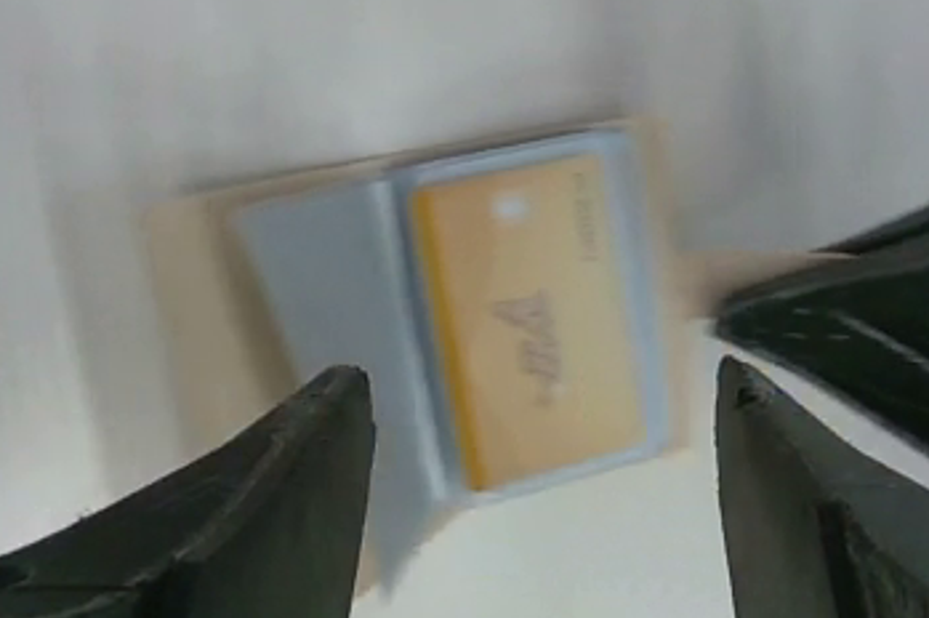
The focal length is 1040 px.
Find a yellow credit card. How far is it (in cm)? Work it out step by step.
Position in the image: (515, 241)
Edge pixels: (503, 172), (561, 464)
Apparent size = sqrt((561 - 503)^2 + (464 - 172)^2) = 298 px
Real size: about 8.4 cm
Distance = focal length * real size / apparent size = 1040 * 8.4 / 298 = 29.3 cm
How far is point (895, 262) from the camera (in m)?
0.270
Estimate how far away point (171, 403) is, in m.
0.257
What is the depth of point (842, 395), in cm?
29.4
